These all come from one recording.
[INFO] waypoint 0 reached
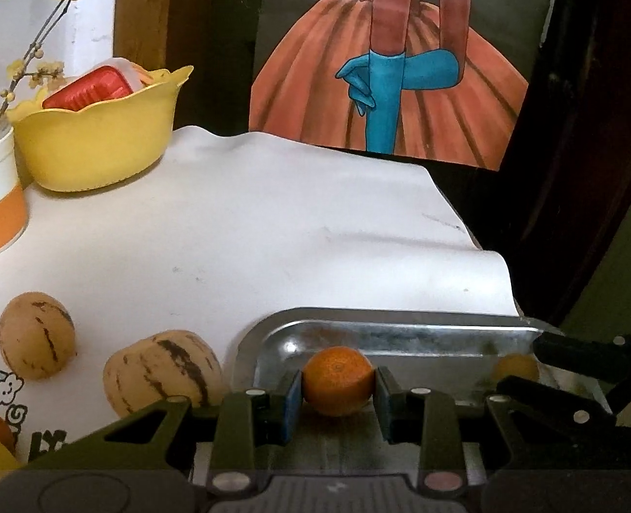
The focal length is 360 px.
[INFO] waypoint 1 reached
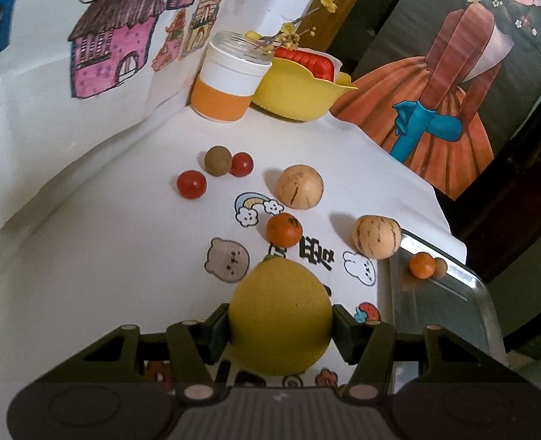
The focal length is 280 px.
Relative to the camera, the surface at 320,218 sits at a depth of 28.8 centimetres.
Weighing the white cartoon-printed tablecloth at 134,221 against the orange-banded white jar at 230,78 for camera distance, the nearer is the white cartoon-printed tablecloth.
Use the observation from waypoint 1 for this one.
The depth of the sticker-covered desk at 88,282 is 14.1 centimetres.
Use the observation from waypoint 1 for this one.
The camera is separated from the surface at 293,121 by 45.3 centimetres.
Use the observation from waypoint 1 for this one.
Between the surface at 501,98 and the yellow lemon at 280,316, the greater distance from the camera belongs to the surface at 501,98.
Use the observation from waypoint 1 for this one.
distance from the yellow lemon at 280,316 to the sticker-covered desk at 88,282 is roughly 11.8 centimetres
